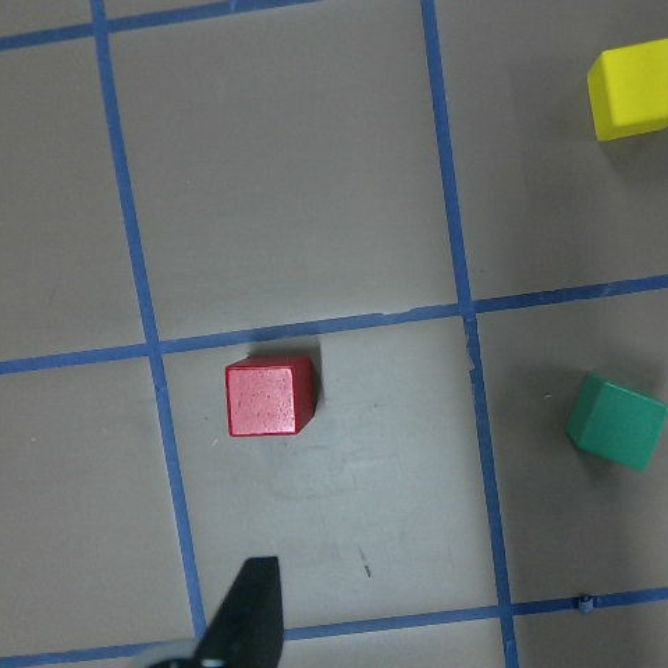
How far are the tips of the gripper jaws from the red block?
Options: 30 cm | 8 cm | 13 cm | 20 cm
30 cm
